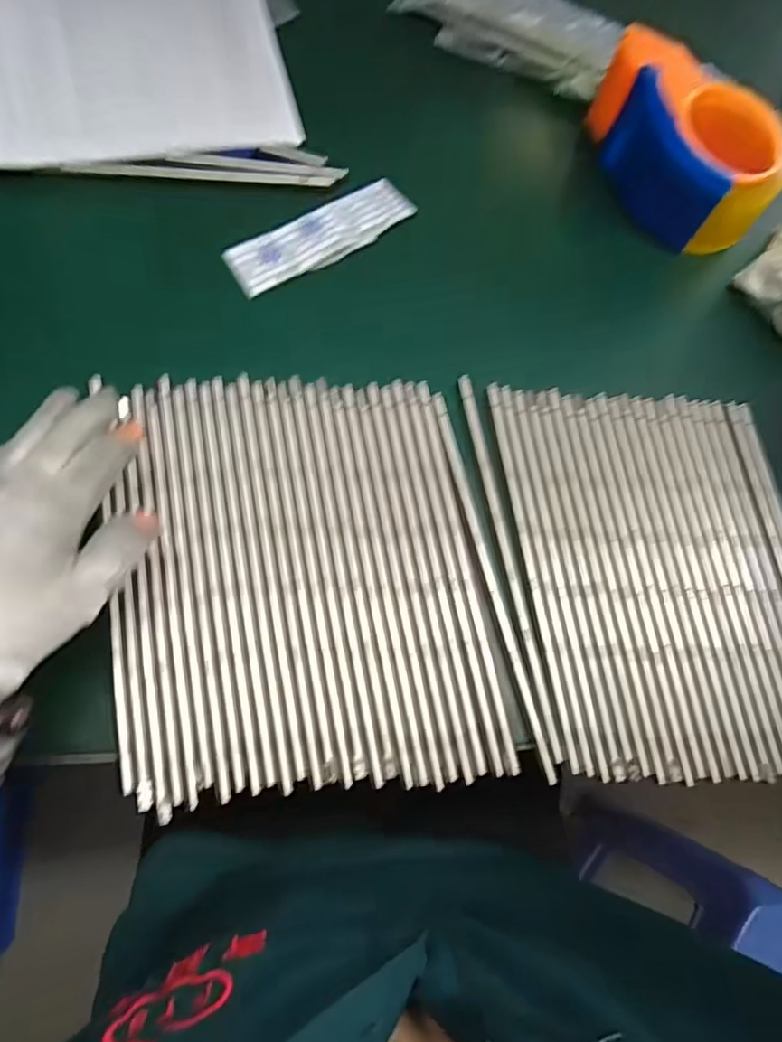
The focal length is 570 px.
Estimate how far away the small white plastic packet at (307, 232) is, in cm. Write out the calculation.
Edge pixels: (235, 279), (409, 200)
Real size: about 13.3 cm
Apparent size = sqrt((409 - 235)^2 + (279 - 200)^2) = 191 px
Depth = focal length * real size / apparent size = 570 * 13.3 / 191 = 39.7 cm
